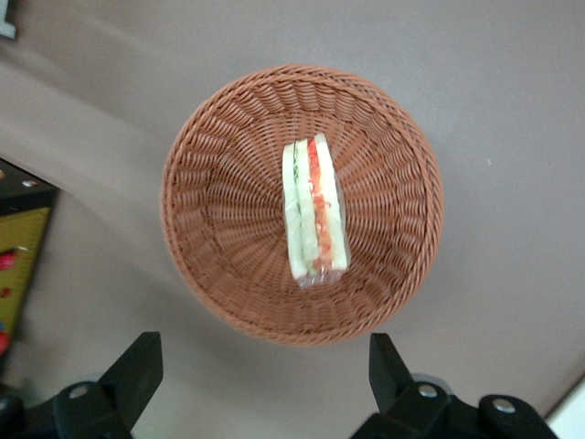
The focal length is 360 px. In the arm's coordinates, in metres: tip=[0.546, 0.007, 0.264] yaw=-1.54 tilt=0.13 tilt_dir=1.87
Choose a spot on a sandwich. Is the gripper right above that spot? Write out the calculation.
Sandwich: at (314, 208)
Spot straight below the gripper: (300, 252)
Gap right in the image ≈ 0.010 m
Gap up in the image ≈ 0.034 m
Image right, in the arm's axes = (cos(yaw), sin(yaw)) = (cos(-1.54), sin(-1.54)) = (0.031, -1.000)
Image up, in the arm's axes = (-sin(yaw), cos(yaw)) = (1.000, 0.031)
Move = gap right * image right + gap up * image up = 0.010 * (0.031, -1.000) + 0.034 * (1.000, 0.031) = (0.034, -0.009) m
New position = tip + move = (0.546, 0.007) + (0.034, -0.009) = (0.580, -0.002) m
Length of the move = sqrt(0.034^2 + (-0.009)^2) = 0.035 m
Lined up (within 0.02 m)? 0.035 >= 0.02, so no
